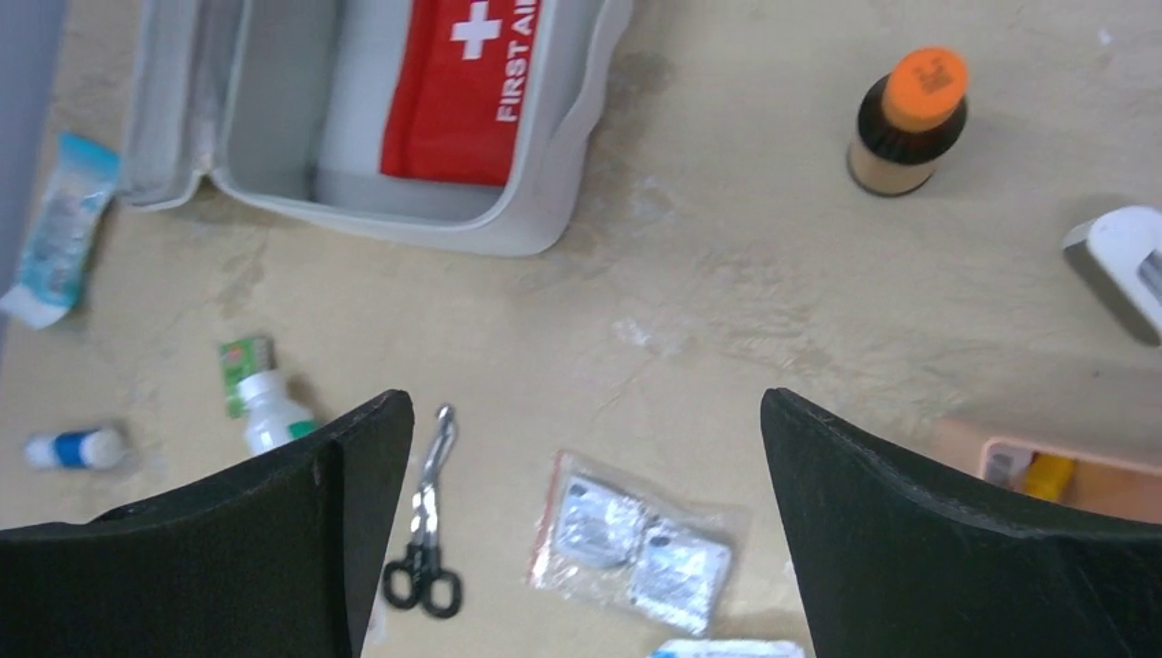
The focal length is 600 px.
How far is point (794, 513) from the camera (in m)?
0.127
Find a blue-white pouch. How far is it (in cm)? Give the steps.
Position in the image: (45, 291)
Opposite edges: (30, 325), (96, 145)
Size in the image = √((96 - 30)² + (325 - 145)²) = 192 px
Physical size ≈ 17.4 cm
Distance from the camera = focal length · physical size / size in the image = 600 · 17.4 / 192 = 54.4 cm
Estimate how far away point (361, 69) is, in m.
0.432
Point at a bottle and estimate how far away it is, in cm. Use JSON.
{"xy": [913, 110], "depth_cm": 23.5}
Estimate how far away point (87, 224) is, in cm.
51.9
